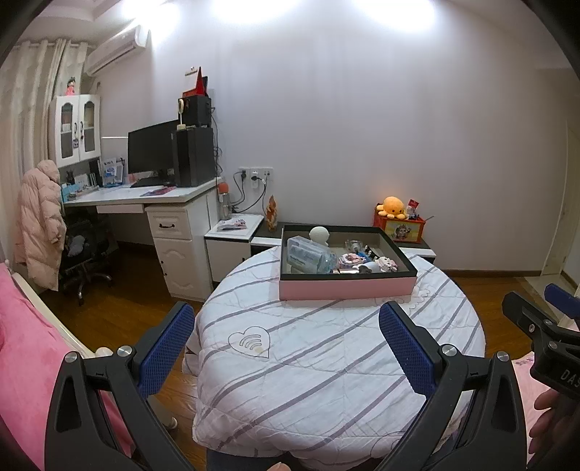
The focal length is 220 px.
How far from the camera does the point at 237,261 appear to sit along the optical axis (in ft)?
4.52

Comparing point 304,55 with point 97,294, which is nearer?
point 304,55

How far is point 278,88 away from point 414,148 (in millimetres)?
1015

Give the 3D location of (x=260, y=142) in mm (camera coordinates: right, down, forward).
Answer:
(-166, -653, 1419)

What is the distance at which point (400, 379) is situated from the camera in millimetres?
238

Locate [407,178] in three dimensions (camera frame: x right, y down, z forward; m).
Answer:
(0.872, -0.425, 1.371)

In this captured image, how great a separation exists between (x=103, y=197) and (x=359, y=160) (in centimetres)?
186.2

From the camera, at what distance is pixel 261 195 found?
156.4cm

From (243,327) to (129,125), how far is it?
2.10 metres

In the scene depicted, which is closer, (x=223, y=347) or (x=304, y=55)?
(x=223, y=347)

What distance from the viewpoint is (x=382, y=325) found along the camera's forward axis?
0.10m

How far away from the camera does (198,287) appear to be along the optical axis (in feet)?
4.39

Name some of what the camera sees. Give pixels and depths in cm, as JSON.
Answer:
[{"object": "striped white quilt", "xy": [326, 362], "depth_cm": 28.1}]

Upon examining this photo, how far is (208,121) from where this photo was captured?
4.196 feet

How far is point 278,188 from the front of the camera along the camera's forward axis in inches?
60.36

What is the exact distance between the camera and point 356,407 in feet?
0.69

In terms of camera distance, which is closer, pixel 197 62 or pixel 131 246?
pixel 197 62

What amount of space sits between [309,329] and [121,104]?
233.8cm
